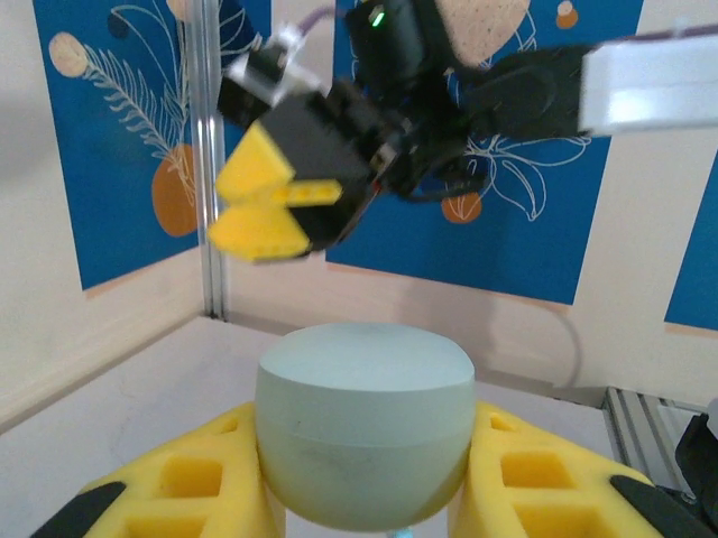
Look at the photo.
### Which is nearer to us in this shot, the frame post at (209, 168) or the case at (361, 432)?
Going with the case.

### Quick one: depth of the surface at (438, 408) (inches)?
Estimated at 2.6 in.

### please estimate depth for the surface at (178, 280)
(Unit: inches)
It's 31.9 in away.

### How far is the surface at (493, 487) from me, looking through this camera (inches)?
Roughly 2.4 in from the viewpoint.

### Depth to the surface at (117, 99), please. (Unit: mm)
It's about 626 mm away.

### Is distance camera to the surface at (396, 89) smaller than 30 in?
Yes.

